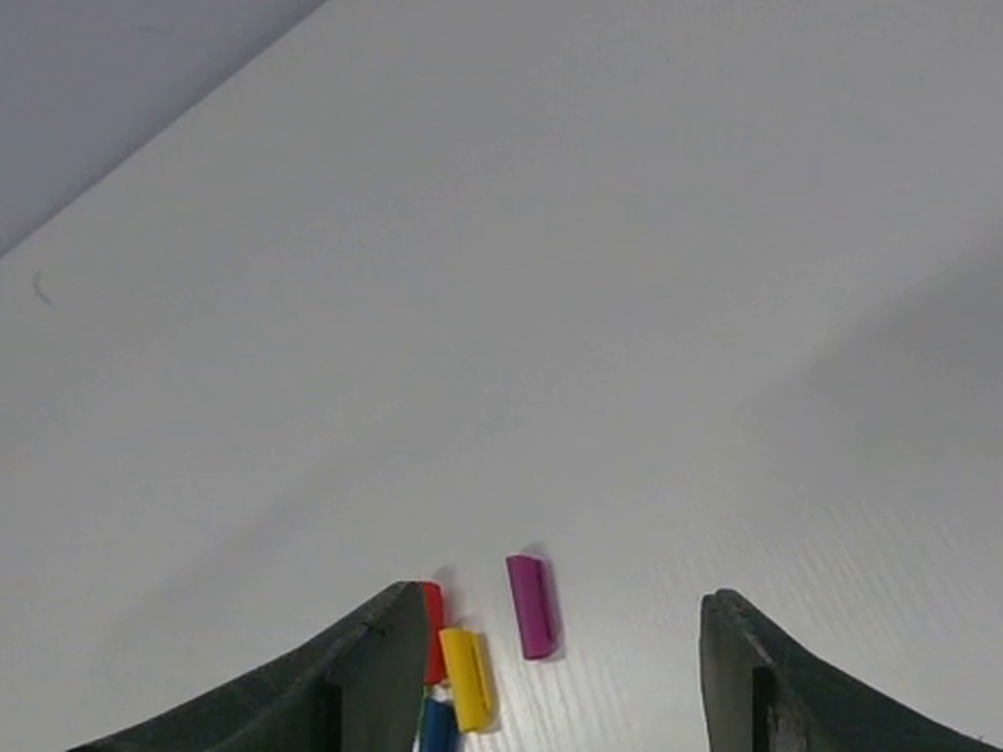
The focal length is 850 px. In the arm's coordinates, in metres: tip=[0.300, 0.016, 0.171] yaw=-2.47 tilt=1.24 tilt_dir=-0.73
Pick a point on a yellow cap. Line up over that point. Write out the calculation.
Yellow cap: pixel (465, 668)
Spot straight below the gripper: (793, 683)
Error right in the picture ≈ -0.127 m
Error up in the picture ≈ 0.009 m
Picture right, in the arm's axes = (cos(yaw), sin(yaw)) = (cos(-2.47), sin(-2.47)) = (-0.783, -0.622)
Picture up, in the arm's axes = (-sin(yaw), cos(yaw)) = (0.622, -0.783)
Move = error right × picture right + error up × picture up = -0.127 × (-0.783, -0.622) + 0.009 × (0.622, -0.783) = (0.105, 0.072) m
Target = tip + move = (0.300, 0.016) + (0.105, 0.072) = (0.405, 0.088) m
Length of the move = √(0.105² + 0.072²) = 0.127 m
Lined up to begin with (within 0.02 m)? 0.127 ≥ 0.02, so no
